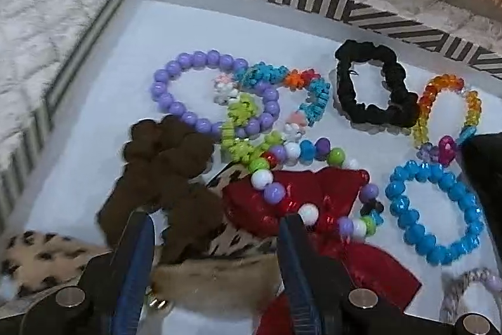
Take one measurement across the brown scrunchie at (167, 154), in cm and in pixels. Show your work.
True span: about 5.0 cm
Opposite edges: (122, 174), (222, 212)
Apparent span = sqrt((222 - 122)^2 + (212 - 174)^2) = 107 px
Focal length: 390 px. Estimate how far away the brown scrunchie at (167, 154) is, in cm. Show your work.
Distance from the camera = focal length * true span / apparent span = 390 * 5.0 / 107 = 18.2 cm
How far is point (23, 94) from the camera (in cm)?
23.4
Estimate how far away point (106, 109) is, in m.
0.22
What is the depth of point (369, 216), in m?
0.18
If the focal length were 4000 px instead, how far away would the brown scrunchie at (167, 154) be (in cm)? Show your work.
Distance from the camera = focal length * true span / apparent span = 4000 * 5.0 / 107 = 186.9 cm
